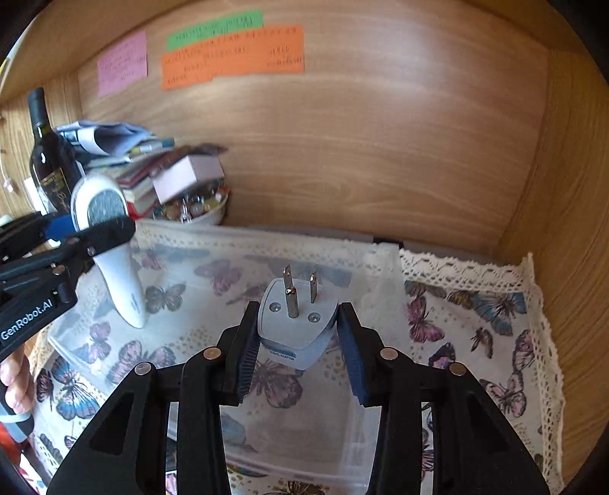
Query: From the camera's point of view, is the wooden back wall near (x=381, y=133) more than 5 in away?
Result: yes
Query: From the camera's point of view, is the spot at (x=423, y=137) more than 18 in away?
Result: no
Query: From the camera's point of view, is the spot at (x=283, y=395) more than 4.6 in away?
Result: yes
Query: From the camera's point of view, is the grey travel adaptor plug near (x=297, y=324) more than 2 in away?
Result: yes
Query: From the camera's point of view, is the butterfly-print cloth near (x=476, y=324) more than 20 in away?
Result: no
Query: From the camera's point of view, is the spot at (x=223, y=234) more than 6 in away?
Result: yes
